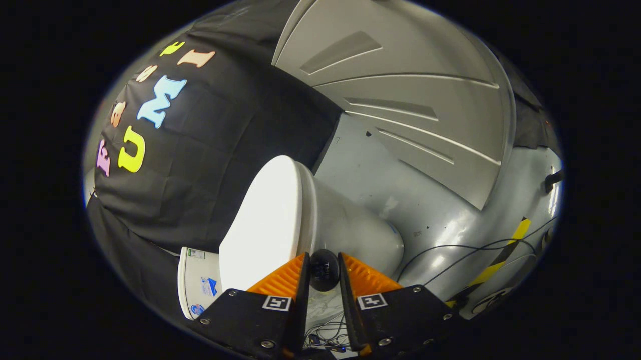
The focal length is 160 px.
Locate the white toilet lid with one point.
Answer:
(265, 220)

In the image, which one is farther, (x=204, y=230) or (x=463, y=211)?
(x=204, y=230)

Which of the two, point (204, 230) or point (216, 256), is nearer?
point (216, 256)

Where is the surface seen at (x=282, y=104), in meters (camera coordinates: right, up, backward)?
(-0.271, 0.583, -0.875)

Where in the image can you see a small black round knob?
[324,271]

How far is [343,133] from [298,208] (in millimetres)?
852

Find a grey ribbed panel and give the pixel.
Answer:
[400, 85]

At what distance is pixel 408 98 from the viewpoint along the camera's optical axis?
0.146 meters

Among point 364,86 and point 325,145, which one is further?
point 325,145

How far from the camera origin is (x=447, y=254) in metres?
0.329

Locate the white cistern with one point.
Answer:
(196, 288)

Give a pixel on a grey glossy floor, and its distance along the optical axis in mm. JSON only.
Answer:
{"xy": [426, 200], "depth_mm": 452}

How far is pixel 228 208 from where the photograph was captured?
3.019 ft

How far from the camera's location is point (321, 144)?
1121 millimetres

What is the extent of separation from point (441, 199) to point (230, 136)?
3.433 feet

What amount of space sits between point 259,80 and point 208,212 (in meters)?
1.004

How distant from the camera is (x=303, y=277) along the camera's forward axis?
99 mm

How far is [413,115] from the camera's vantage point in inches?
7.09

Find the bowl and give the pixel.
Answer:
[360,235]

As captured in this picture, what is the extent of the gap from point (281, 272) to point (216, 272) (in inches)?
18.29

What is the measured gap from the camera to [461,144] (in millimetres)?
147

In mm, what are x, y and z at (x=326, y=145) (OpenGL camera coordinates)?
(3, 333, -1118)

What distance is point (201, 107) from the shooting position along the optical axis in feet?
2.040
